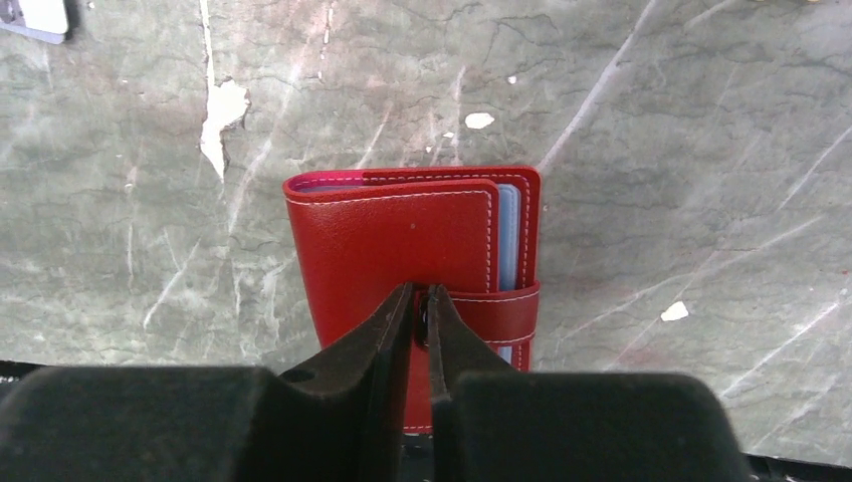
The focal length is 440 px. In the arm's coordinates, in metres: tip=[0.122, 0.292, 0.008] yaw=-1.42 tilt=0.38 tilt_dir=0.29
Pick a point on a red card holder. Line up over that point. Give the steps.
Red card holder: pixel (395, 226)
Spot straight below the gripper: (419, 277)
Offset right in the picture ≈ -0.006 m
Offset up in the picture ≈ 0.026 m
Picture right, in the arm's axes = (cos(yaw), sin(yaw)) = (cos(-1.42), sin(-1.42)) = (0.150, -0.989)
Picture up, in the arm's axes = (-sin(yaw), cos(yaw)) = (0.989, 0.150)
Move = offset right · picture right + offset up · picture up = -0.006 · (0.150, -0.989) + 0.026 · (0.989, 0.150) = (0.025, 0.010) m
Goal = tip + move = (0.122, 0.292) + (0.025, 0.010) = (0.147, 0.302) m
Length of the move = √(0.025² + 0.010²) = 0.027 m
Already lined up (within 0.02 m)? 0.027 ≥ 0.02, so no
